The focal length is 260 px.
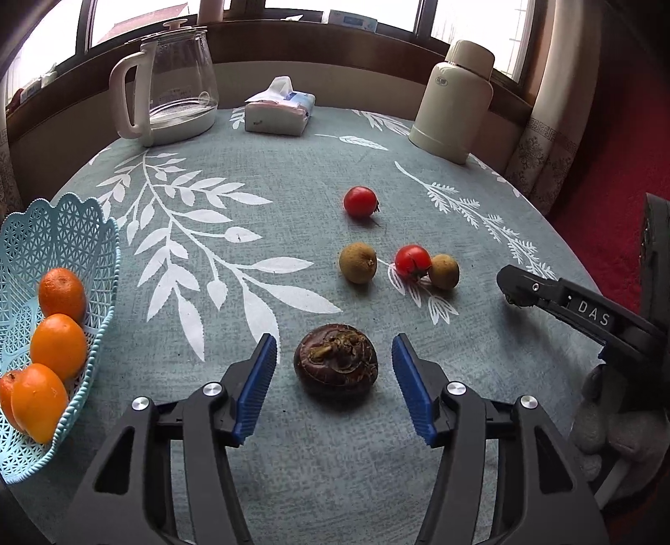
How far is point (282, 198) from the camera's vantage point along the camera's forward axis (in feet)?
0.75

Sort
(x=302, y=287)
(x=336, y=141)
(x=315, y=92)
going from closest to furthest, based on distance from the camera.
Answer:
(x=302, y=287) → (x=336, y=141) → (x=315, y=92)

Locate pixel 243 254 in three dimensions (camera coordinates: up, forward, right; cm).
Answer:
(1.5, 17.7, -6.5)

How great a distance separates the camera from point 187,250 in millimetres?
170

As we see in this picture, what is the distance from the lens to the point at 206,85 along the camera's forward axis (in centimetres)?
28.7

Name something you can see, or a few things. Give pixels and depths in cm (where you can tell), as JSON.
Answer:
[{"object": "brown fruit", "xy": [358, 263], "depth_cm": 16.5}, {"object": "kettle", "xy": [168, 88], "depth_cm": 25.4}, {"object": "tomato", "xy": [360, 202], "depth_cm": 21.7}, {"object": "desk", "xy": [293, 168], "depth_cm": 26.4}, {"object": "blue basket", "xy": [63, 227]}]

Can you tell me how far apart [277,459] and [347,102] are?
71.4 centimetres

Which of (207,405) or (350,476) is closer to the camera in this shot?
(207,405)

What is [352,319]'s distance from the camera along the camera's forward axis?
6.29 inches

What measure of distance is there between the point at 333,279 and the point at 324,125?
34.1 cm

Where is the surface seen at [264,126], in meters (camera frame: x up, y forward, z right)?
(0.222, 0.329, -0.102)

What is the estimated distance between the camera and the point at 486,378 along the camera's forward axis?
14.0 cm

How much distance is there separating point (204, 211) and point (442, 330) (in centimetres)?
21.3

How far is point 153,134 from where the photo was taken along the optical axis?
0.27 m

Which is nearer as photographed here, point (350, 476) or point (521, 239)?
point (350, 476)

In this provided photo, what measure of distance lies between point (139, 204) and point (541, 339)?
396mm

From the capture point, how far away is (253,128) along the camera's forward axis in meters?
0.33

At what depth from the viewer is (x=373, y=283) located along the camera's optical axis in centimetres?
18.2
